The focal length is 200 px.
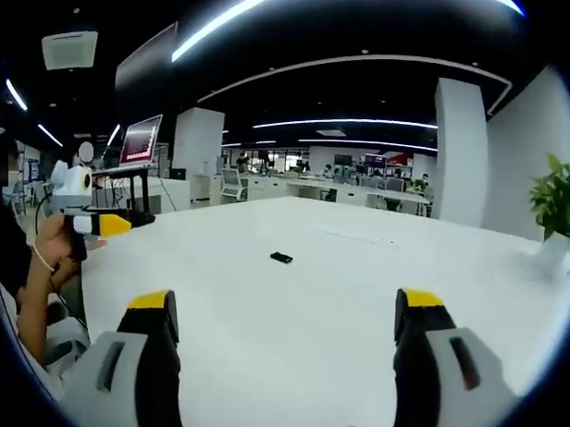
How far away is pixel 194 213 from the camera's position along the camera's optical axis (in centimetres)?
70.9

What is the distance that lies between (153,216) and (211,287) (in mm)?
444

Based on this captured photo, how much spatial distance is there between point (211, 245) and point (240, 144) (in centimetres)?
587.7

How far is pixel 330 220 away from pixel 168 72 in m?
4.047

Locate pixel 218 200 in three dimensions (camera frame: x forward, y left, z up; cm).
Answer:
(391.2, 138.9, 27.8)

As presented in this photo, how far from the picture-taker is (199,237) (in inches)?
18.57

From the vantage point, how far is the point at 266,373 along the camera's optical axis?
0.129 meters

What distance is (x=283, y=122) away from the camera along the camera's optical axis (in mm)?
4937

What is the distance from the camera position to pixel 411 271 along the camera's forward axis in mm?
341

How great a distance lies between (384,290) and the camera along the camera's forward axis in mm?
277

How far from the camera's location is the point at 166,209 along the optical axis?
74.15 inches

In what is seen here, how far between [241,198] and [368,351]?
3.421 meters

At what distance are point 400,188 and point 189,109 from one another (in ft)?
18.078

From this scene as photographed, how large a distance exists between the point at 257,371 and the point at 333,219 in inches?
28.17

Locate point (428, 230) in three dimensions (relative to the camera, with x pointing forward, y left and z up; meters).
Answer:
(0.702, -0.651, -0.082)

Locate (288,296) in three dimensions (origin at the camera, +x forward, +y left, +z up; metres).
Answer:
(0.264, -0.004, -0.120)

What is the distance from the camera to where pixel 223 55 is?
2296 millimetres

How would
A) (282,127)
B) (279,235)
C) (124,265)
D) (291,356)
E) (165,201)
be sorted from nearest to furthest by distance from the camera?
1. (291,356)
2. (124,265)
3. (279,235)
4. (165,201)
5. (282,127)

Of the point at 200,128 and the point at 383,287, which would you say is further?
the point at 200,128

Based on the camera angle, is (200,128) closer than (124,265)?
No

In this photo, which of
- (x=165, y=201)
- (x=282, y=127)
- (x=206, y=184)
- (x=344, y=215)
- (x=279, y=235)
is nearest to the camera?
(x=279, y=235)

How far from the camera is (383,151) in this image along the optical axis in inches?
182.49

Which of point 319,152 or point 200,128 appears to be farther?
point 319,152
